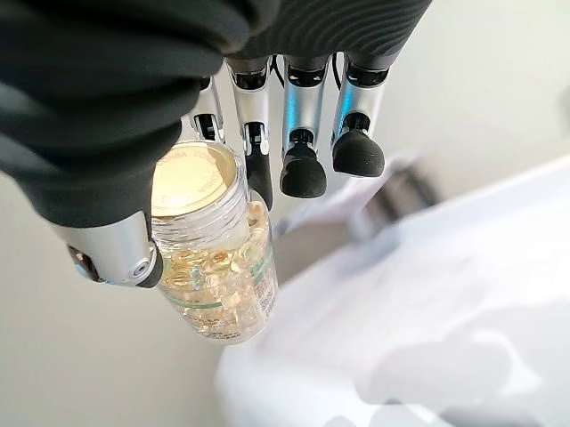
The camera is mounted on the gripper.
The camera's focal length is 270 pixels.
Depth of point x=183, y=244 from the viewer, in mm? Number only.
95
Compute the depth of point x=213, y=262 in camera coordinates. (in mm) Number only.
102
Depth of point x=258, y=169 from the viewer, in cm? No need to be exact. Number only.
13
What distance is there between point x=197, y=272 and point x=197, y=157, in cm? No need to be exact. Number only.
4
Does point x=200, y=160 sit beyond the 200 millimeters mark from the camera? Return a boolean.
false
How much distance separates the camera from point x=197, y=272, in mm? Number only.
102
